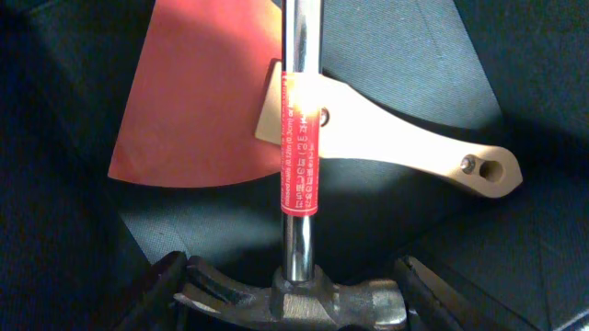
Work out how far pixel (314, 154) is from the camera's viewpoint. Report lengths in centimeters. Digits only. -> 8.0
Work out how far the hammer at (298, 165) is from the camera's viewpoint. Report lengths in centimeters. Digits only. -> 7.9
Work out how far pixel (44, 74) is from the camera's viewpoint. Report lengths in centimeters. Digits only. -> 12.3
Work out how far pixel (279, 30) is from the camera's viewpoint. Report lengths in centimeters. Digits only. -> 12.6
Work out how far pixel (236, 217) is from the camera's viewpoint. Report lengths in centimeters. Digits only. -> 13.8
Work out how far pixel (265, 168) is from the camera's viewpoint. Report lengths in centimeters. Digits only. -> 13.6
